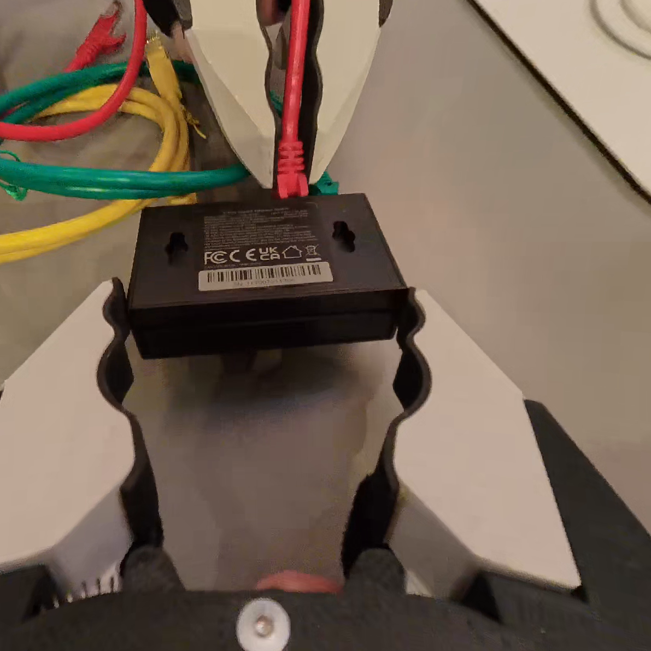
Does the switch at pixel 264,255 lie beyond 300 millimeters of the camera?
Answer: Nope.
Give an estimate of the distance between the surface at 471,112 and the loose red plug at pixel 100,34. Use mm.
Answer: 203 millimeters.
How far back from the lens is the loose red plug at pixel 100,34, in mm?
Answer: 228 millimeters.
depth from camera for the surface at 140,447
Use mm.
Answer: 72 millimeters.
how much further is the surface at 471,112 than the surface at 58,598 from the cam
Use mm.
Answer: 173 millimeters.
